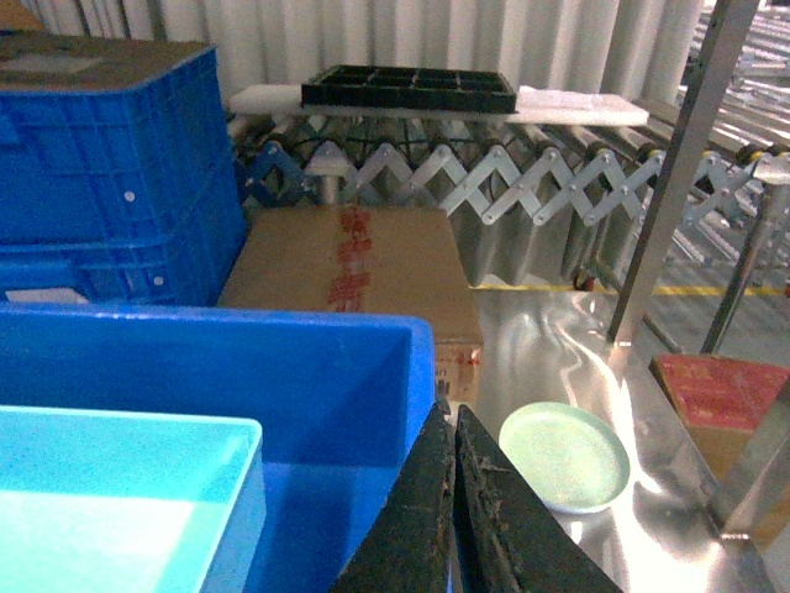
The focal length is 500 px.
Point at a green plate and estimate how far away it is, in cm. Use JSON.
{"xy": [565, 457], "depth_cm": 71.7}
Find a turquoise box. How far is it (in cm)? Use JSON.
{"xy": [111, 494], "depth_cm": 44.0}
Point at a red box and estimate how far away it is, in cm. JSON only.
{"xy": [721, 391], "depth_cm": 92.8}
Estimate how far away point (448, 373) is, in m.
0.70
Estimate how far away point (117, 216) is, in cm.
54.6
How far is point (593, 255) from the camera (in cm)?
163.5
